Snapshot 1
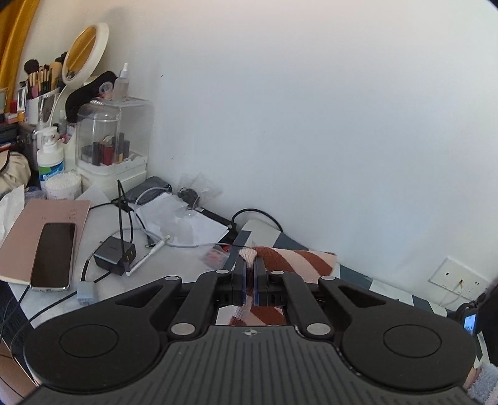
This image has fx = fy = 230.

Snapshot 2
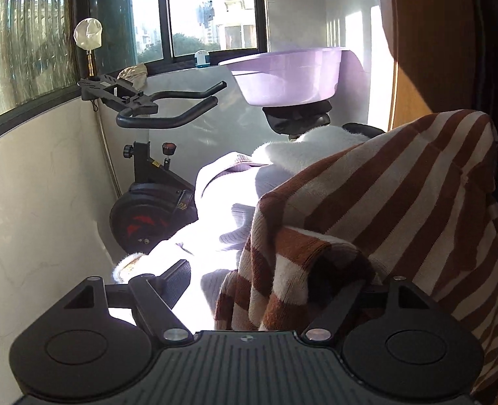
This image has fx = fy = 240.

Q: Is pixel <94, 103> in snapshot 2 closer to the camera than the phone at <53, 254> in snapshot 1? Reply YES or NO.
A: NO.
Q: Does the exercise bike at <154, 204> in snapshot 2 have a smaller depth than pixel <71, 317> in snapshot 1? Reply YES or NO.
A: NO.
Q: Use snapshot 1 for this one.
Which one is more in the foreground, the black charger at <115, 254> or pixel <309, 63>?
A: black charger at <115, 254>
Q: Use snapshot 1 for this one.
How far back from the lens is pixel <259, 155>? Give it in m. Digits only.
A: 0.523
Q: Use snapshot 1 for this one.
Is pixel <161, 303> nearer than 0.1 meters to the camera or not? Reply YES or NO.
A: YES.
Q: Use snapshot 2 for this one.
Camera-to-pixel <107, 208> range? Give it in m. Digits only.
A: 1.155
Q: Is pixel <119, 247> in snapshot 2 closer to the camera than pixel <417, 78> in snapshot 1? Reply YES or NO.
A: NO.
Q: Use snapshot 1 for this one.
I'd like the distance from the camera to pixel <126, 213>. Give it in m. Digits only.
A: 0.475
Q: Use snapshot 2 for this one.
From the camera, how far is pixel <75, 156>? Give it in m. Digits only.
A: 0.899
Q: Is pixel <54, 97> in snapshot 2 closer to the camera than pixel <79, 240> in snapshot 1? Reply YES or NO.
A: NO.
